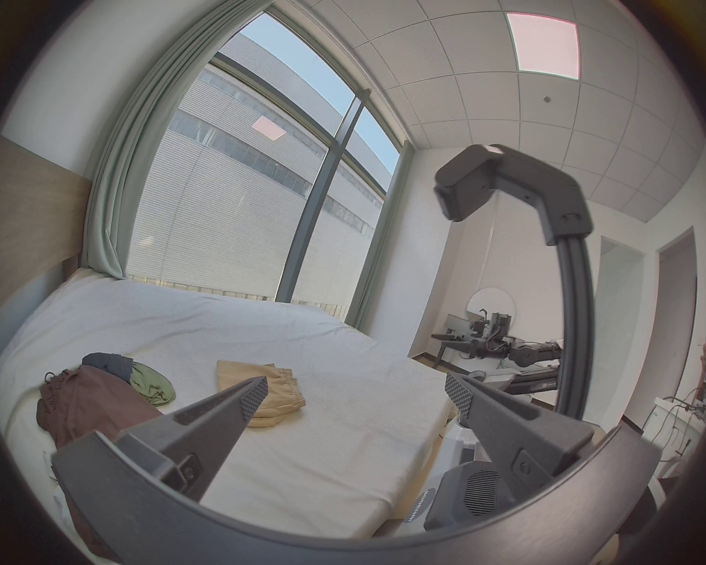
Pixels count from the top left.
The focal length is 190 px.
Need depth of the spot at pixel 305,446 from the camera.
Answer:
Roughly 38 cm
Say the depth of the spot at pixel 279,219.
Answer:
Roughly 158 cm
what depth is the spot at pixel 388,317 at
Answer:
Roughly 229 cm
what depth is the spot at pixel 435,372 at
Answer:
Roughly 112 cm
